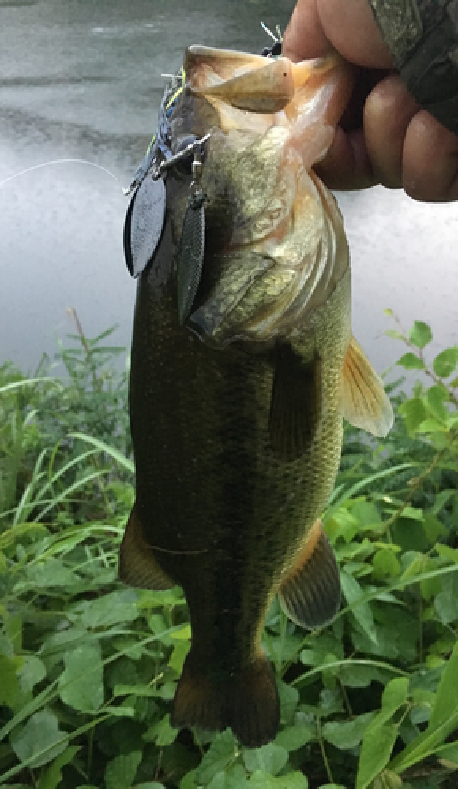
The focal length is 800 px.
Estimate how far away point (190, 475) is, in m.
0.367
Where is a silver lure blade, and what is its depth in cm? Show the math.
Location: (190, 259)
Endpoints: (182, 324), (202, 201)
Span in pixels = sqrt((202 - 182)^2 + (324 - 201)^2) = 125 px
Physical span ≈ 5.0 cm
Depth = focal length * physical span / span in pixels = 800 * 5.0 / 125 = 32.0 cm
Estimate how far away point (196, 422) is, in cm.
35.8
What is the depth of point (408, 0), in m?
0.293
